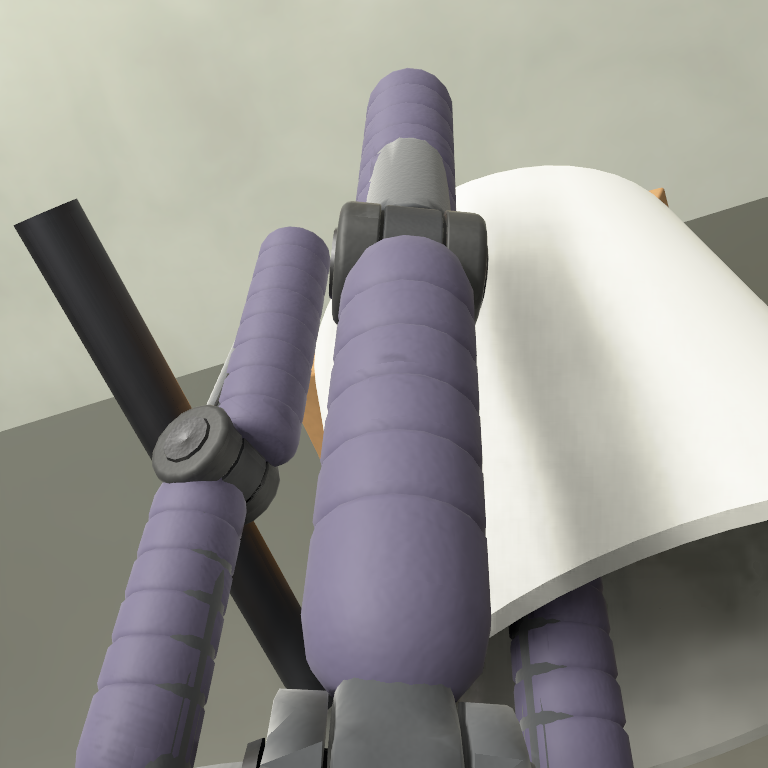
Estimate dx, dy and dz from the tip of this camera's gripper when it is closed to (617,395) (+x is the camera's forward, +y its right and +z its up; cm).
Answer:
(-2.8, 3.0, -2.4)

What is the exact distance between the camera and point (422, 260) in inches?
2.78

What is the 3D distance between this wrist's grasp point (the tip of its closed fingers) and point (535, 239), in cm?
2.5

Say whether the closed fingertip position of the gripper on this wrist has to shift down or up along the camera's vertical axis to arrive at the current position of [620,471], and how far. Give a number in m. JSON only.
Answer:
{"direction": "down", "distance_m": 0.034}

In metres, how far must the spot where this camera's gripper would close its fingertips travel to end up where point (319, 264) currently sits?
0.016

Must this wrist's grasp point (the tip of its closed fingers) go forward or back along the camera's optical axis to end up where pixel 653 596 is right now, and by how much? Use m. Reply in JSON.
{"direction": "forward", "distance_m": 0.045}

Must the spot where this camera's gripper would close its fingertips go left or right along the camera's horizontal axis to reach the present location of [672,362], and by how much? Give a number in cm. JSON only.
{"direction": "right", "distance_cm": 3.9}

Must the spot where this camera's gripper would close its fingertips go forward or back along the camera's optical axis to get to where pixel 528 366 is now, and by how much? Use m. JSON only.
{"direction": "back", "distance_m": 0.019}

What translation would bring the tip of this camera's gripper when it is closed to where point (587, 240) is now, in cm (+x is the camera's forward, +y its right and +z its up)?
(-0.2, 3.4, 0.3)

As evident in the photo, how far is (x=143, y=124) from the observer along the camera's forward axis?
1.636 m

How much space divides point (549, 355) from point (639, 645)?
0.095 m

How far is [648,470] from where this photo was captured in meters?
0.091

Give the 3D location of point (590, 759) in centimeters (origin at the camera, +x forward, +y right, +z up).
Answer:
(8.6, 2.4, -4.4)

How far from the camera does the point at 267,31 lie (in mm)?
1489

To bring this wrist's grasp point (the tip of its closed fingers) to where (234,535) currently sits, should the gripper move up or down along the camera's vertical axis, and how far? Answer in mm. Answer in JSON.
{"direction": "down", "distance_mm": 44}

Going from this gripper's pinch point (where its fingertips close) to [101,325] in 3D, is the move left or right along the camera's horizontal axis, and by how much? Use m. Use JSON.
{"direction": "left", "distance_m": 0.120}

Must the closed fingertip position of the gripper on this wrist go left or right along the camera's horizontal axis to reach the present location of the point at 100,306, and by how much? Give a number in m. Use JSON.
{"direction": "left", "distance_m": 0.119}

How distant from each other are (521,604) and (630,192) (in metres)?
0.093

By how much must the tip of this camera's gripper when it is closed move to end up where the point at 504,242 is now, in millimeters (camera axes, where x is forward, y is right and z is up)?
(2, 20, 3)
